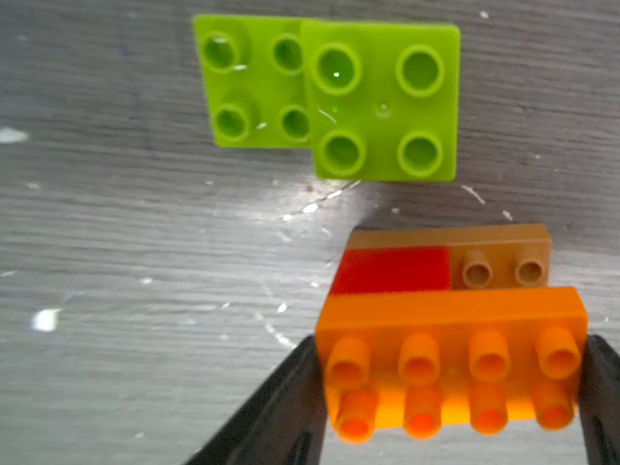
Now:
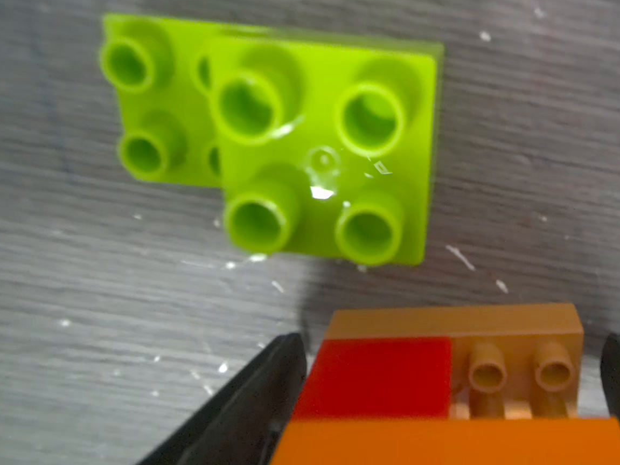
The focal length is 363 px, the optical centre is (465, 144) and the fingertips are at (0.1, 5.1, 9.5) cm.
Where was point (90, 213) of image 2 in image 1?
[170, 183]
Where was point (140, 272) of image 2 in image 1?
[211, 231]
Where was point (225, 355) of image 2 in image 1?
[284, 296]
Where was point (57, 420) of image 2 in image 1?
[140, 369]
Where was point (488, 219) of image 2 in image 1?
[494, 161]
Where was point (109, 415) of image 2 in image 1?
[184, 360]
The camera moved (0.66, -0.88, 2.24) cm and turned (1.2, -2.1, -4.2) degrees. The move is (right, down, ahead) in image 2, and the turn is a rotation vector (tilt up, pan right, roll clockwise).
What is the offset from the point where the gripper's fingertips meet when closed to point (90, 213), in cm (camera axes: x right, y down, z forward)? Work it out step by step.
In image 1: (170, 183)
Lens distortion: small
Corrected for the turn = (170, 183) rotated by (-1.2, 2.1, 4.2) degrees = (189, 169)
Parallax in x = 189 − 90 = 99 px
Pixels from centre = 189 − 465 = -276 px
Depth = (focal length × move right − pixels from centre × move ahead) ÷ parallax = (363 × 0.66 − (-276) × 2.24) ÷ 99 = (239.58 − (-618.24)) ÷ 99 = 857.82 ÷ 99 = 8.7 cm
Right of the camera ≈ -9.0 cm
Down from the camera ≈ 1.5 cm
From the fingertips = (right, down, depth) − fingertips = (-9.0, 1.5, 8.7) − (0.1, 5.1, 9.5) = (-9.1, -3.6, -0.8) cm
If I closed now, would that point be between the fingertips? no
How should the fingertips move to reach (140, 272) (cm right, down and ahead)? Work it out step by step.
In image 1: (211, 231)
Lens distortion: small
Corrected for the turn = (211, 231) rotated by (-1.2, 2.1, 4.2) degrees = (223, 219)
Parallax in x = 223 − 140 = 83 px
Pixels from centre = 223 − 465 = -242 px
Depth = (focal length × move right − pixels from centre × move ahead) ÷ parallax = (363 × 0.66 − (-242) × 2.24) ÷ 83 = (239.58 − (-542.08)) ÷ 83 = 781.66 ÷ 83 = 9.4 cm
Right of the camera ≈ -8.5 cm
Down from the camera ≈ 3.1 cm
From the fingertips = (right, down, depth) − fingertips = (-8.5, 3.1, 9.4) − (0.1, 5.1, 9.5) = (-8.6, -2.0, -0.1) cm
If I closed now, would that point be between the fingertips? no
